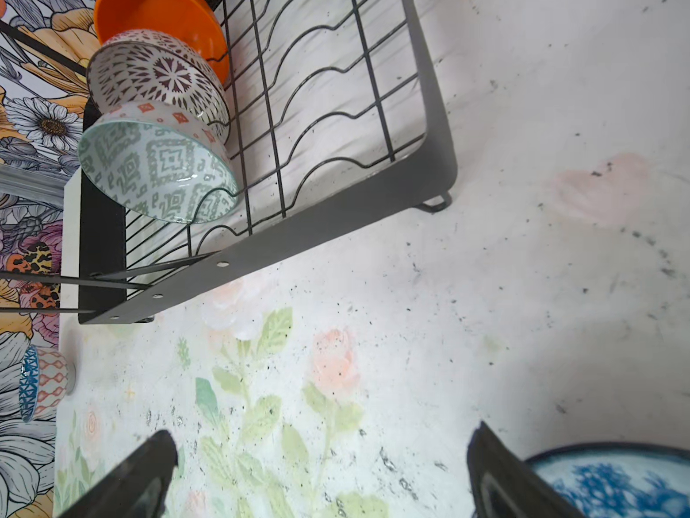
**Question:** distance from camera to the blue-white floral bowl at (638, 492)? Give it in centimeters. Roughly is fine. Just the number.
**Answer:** 12

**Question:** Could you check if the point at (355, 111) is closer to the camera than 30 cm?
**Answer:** Yep

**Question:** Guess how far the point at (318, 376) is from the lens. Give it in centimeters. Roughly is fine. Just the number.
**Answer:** 22

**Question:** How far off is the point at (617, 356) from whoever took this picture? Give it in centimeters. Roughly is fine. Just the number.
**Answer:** 14

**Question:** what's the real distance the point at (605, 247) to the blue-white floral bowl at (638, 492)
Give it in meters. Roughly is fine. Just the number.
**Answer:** 0.10

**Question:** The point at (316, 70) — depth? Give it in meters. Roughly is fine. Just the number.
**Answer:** 0.24

